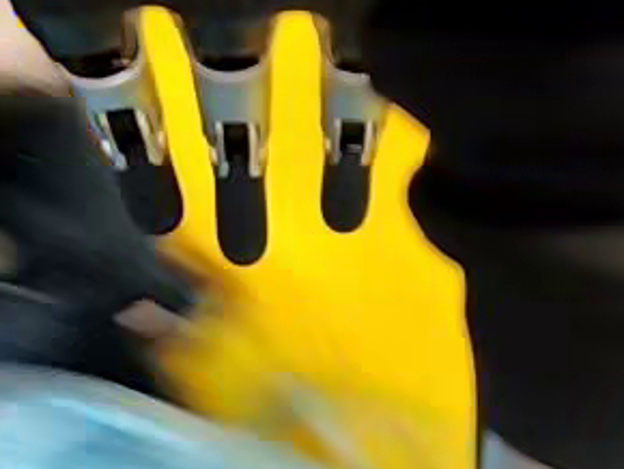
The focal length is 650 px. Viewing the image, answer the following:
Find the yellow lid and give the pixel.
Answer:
(315, 317)

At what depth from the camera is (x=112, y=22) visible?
101 mm

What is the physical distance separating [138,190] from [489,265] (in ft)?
0.386

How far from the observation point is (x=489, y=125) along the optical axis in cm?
6.5

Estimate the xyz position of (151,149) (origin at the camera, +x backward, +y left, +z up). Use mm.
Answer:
(-156, 37, 19)

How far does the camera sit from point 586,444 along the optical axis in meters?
0.072

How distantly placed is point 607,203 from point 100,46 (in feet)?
0.274

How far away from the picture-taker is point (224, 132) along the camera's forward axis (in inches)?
6.36

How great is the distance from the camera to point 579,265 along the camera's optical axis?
6.3cm

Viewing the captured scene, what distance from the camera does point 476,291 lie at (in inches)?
2.91

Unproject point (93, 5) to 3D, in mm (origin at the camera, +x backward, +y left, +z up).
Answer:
(-88, 27, 28)

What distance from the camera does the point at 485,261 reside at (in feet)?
0.230

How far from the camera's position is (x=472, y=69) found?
64mm
